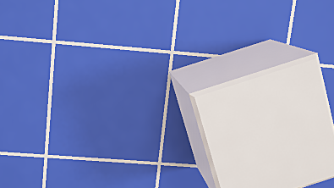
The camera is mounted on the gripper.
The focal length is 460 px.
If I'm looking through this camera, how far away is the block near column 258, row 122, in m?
0.170

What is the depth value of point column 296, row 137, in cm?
17.4

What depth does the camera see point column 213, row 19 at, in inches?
8.2

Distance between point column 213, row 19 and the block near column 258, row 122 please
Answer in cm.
5.9

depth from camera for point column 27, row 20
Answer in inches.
7.7

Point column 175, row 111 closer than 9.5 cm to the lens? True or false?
False.

